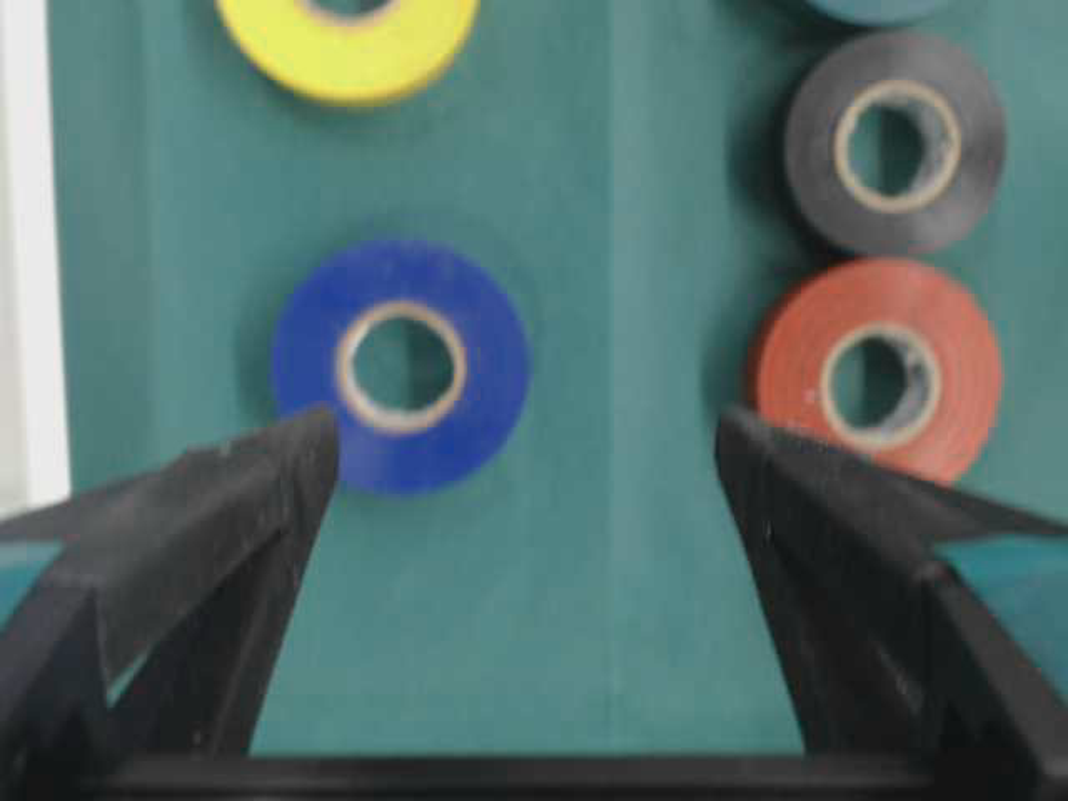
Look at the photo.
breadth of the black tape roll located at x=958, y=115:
0.066 metres
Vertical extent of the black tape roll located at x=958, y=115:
0.018 metres
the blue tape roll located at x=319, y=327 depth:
0.309 metres
